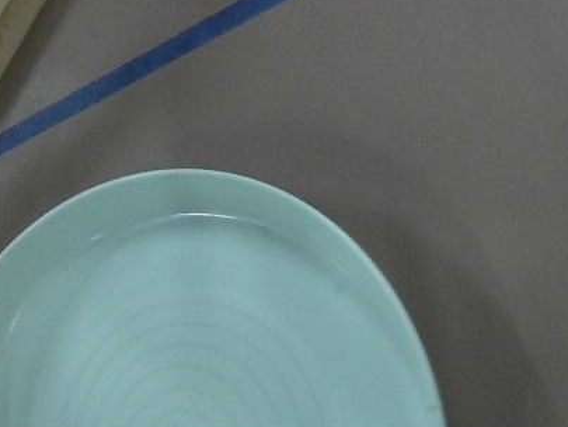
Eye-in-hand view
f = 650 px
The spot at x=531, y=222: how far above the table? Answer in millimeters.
0 mm.
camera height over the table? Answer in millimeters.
199 mm.
